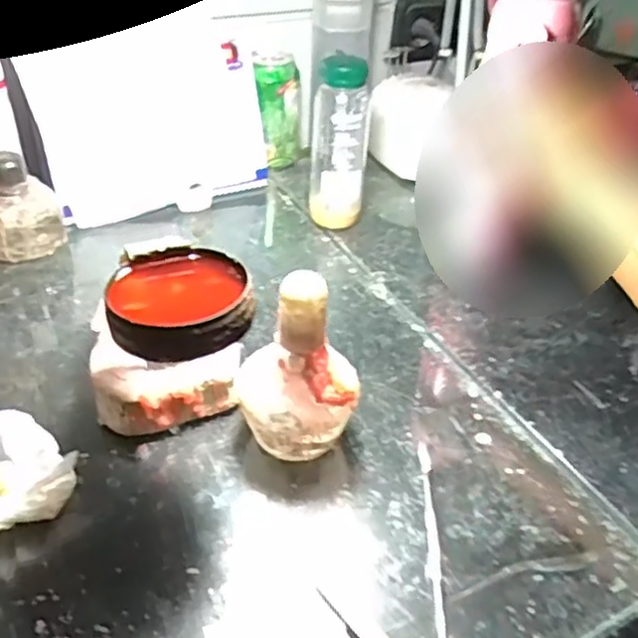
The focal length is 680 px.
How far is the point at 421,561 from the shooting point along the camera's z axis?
0.380 m

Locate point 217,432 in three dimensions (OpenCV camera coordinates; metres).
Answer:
(-0.068, 0.075, 0.451)

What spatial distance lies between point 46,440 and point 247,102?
40.3 centimetres

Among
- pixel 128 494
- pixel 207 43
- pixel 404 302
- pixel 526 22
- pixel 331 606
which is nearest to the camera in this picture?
pixel 331 606

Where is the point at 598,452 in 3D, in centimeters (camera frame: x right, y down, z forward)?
(18.8, 9.0, 45.6)

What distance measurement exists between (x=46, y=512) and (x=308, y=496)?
0.151 meters

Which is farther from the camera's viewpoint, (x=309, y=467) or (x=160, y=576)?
(x=309, y=467)

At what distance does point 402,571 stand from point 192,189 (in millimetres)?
428

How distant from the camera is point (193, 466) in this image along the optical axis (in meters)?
0.429

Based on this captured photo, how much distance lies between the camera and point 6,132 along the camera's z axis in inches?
24.31

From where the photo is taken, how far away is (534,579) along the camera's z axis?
0.378 m

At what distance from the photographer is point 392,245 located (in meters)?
0.647

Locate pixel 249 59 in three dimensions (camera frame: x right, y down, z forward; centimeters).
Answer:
(-6.8, -25.7, 67.2)

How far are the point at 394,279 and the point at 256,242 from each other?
0.134 m

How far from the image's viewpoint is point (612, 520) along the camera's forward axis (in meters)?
0.415

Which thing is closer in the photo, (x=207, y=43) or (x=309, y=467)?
(x=309, y=467)

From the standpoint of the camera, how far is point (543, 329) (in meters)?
0.559

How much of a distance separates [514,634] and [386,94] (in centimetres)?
59.3

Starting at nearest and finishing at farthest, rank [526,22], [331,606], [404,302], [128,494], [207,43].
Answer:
[331,606], [128,494], [526,22], [404,302], [207,43]

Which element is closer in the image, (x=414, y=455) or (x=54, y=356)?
(x=414, y=455)

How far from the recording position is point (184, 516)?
400 mm

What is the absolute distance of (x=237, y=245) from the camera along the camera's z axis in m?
0.633

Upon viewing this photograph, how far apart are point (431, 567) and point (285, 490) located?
0.099 m
